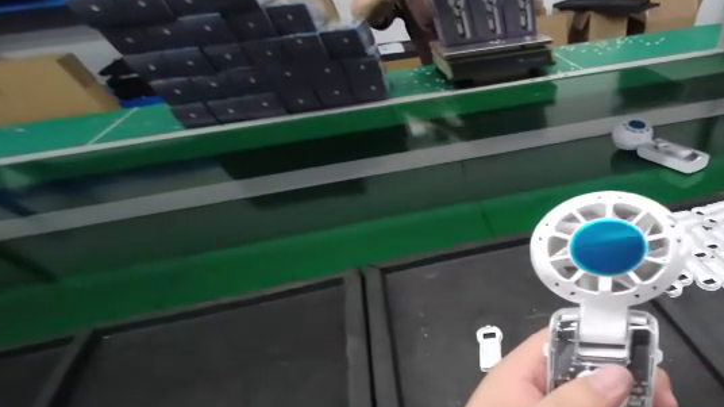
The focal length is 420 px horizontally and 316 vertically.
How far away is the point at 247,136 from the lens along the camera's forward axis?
1328mm

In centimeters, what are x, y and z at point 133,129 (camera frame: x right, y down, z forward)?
(-49.2, -20.8, 134.9)

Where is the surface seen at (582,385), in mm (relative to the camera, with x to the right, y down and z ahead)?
(76, 87, 128)

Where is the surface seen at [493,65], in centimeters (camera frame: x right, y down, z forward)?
(31.8, -44.7, 109.1)

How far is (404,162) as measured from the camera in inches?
45.28

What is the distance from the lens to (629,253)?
0.429 ft

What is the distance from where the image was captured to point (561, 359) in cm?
14.9

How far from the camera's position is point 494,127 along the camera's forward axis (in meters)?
1.28

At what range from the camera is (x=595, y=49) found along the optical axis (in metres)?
1.25

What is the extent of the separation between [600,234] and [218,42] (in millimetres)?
1159

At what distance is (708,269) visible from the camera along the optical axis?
33.5 centimetres

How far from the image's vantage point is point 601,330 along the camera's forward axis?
14.1 centimetres

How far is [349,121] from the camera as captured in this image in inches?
47.94
